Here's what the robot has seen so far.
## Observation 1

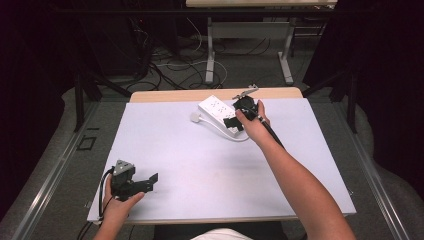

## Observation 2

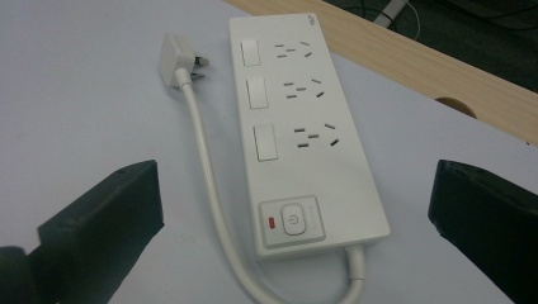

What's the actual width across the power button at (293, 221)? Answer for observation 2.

1.2 cm.

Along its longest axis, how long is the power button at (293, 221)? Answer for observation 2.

1.8 cm.

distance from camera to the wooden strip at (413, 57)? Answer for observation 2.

30.6 cm.

